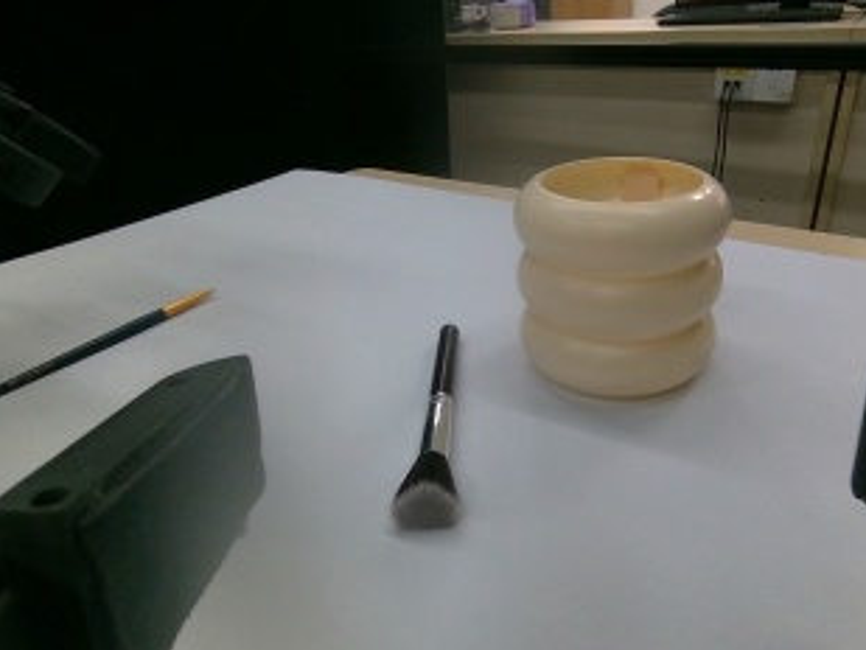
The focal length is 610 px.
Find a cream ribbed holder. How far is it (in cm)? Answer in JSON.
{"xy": [623, 217], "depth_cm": 25.7}
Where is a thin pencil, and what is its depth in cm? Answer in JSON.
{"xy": [194, 301], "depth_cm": 42.4}
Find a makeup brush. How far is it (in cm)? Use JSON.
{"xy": [424, 508], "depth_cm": 23.8}
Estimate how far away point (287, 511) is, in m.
0.250
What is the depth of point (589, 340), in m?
0.289
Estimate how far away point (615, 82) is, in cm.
156.1
